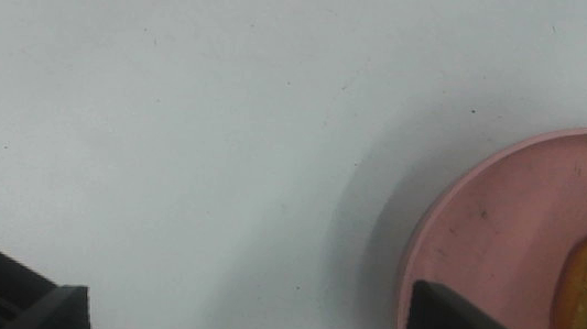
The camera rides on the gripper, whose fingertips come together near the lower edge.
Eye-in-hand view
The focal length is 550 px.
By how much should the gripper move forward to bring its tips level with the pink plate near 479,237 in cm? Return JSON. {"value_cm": 16.0}
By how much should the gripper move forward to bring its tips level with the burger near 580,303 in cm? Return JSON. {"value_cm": 12.7}
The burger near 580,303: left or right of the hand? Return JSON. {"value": "right"}
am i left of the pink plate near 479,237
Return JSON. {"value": true}
